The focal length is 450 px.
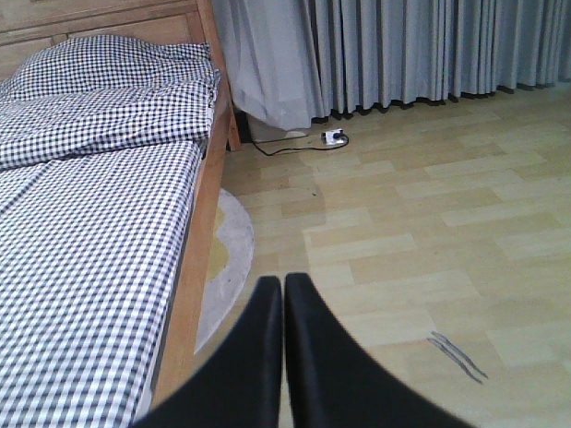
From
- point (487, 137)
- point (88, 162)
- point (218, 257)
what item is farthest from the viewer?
point (487, 137)

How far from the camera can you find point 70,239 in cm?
103.1

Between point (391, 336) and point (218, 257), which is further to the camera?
point (218, 257)

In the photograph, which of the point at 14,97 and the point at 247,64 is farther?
the point at 247,64

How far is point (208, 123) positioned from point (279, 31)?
103.8 cm

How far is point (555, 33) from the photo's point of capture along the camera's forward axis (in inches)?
97.25

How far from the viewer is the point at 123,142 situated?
143.8cm

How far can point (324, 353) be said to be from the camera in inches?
3.20

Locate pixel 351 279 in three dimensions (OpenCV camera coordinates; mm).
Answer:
(217, 213, 1519)

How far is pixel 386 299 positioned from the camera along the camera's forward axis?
1423 millimetres

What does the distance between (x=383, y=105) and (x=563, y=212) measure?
1.266 meters

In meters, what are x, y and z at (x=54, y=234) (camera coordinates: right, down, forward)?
(-0.531, 0.047, 1.057)

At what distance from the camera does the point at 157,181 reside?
1.217m

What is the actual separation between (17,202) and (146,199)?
0.390m

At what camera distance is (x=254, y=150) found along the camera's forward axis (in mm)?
2495

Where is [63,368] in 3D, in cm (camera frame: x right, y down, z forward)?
(-34.5, 23.9, 72.4)

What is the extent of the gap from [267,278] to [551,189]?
1.976 m

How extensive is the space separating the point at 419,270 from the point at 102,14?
1.822 meters

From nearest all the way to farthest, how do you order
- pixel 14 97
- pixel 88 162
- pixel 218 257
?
pixel 88 162 → pixel 218 257 → pixel 14 97

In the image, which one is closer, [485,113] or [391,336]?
[391,336]

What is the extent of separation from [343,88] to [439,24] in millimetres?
595

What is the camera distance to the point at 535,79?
103.63 inches

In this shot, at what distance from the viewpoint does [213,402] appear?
67 millimetres
